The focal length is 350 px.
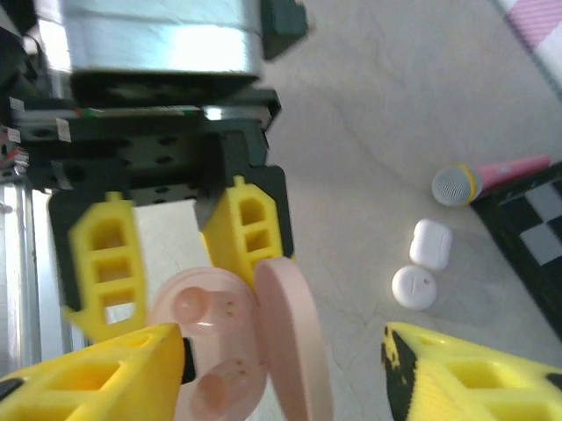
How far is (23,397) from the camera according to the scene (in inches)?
2.30

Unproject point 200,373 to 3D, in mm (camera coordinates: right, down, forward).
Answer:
(-26, 55, 117)

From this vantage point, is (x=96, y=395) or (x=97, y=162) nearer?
(x=96, y=395)

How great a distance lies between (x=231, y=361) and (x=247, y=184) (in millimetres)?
64

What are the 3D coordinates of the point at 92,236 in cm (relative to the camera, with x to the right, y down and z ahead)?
(-5.9, 0.8, 10.9)

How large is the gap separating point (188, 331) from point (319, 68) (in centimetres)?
48.3

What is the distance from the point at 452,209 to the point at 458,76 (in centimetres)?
23.2

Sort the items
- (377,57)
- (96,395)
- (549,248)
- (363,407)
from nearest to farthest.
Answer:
1. (96,395)
2. (363,407)
3. (549,248)
4. (377,57)

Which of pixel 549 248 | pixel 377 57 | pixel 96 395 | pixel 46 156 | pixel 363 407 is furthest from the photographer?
pixel 377 57

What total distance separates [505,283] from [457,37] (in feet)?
1.337

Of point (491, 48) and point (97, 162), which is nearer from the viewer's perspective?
point (97, 162)

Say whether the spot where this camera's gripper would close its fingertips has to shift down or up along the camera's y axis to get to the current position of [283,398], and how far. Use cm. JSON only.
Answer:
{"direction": "down", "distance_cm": 3.0}

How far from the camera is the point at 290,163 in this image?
45.3 cm

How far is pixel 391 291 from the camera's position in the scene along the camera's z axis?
15.74 inches

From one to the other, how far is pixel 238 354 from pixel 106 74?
0.319ft

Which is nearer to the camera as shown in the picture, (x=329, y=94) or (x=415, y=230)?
(x=415, y=230)

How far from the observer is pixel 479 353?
7.1 cm

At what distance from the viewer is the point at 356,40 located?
545mm

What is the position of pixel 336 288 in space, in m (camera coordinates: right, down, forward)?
(0.069, 0.088, 0.397)

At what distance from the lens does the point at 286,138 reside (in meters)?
0.467

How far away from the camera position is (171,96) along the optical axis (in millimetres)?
112

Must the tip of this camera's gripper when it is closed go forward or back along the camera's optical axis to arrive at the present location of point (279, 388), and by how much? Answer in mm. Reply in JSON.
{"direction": "forward", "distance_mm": 28}

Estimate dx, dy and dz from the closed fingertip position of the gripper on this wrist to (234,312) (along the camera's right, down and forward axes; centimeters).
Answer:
(-1.7, 0.2, 3.2)

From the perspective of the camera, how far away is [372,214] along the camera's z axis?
435mm

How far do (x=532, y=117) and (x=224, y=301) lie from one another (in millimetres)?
590

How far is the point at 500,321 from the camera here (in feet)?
1.302

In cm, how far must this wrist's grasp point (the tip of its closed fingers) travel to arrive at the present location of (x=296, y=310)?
0.9
